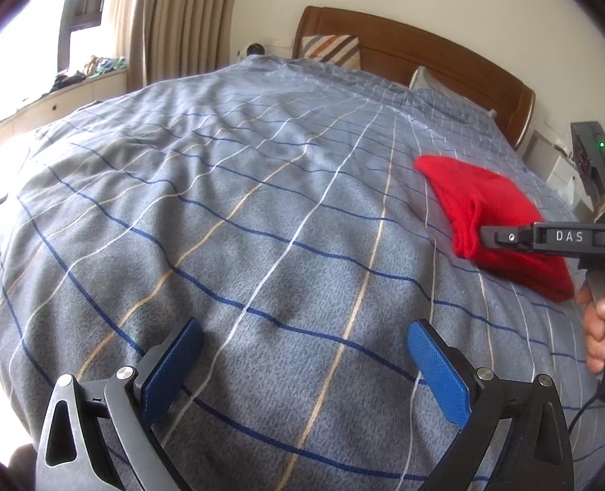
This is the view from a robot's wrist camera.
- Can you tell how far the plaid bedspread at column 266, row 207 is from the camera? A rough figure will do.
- 174mm
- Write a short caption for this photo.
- Gripper facing a red cloth on a bed
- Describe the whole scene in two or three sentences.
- A bed with a wooden headboard is covered by a grey-blue bedspread with blue, white and tan lines, and a folded red cloth lies on it toward the right. Two gripper fingers with blue pads reach in from the bottom, while part of another device marked "DAS" and a hand show at the right edge. Curtains and a bright window are in the background on the left.
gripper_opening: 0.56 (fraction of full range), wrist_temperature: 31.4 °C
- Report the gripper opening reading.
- 0.56 of full range
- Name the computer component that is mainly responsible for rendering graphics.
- The GPU (graphics processing unit)
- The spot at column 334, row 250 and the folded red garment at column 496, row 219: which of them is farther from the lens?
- the folded red garment at column 496, row 219
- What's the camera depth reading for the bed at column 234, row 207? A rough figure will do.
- 169mm
